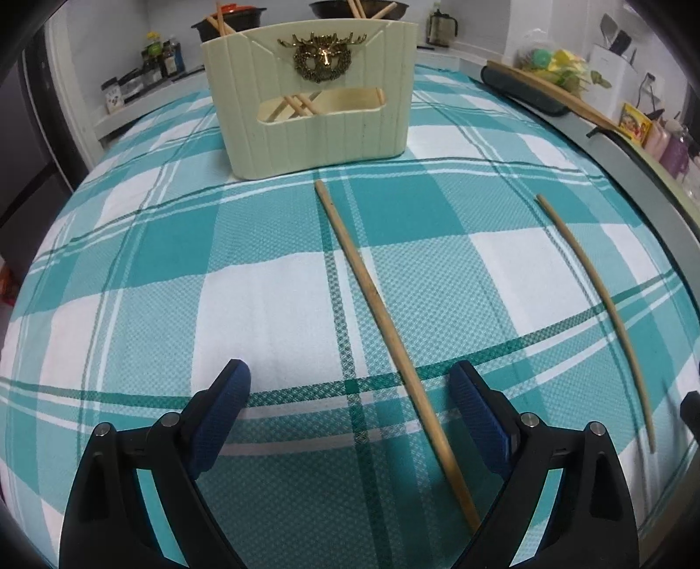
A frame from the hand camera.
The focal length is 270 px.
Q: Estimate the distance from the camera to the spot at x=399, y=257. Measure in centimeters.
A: 15.1
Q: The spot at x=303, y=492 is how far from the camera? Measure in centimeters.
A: 8.4
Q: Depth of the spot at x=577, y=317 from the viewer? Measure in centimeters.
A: 12.4
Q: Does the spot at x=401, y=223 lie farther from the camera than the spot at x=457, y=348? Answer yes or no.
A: yes
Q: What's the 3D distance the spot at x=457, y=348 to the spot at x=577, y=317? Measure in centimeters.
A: 9.3
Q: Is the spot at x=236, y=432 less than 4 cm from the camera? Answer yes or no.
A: no
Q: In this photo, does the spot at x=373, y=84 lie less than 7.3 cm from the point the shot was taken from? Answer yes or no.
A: no
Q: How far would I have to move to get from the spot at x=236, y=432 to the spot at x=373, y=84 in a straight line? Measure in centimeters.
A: 22.9
